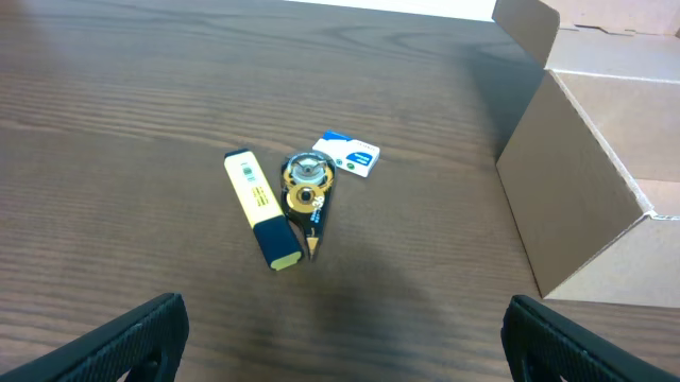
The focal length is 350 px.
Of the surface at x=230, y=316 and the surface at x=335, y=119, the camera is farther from the surface at x=335, y=119.
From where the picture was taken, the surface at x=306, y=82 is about 396 mm away.
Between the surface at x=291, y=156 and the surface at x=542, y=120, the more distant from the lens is the surface at x=291, y=156.
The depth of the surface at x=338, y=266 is 243 mm.
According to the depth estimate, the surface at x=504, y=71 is 448 mm from the camera.
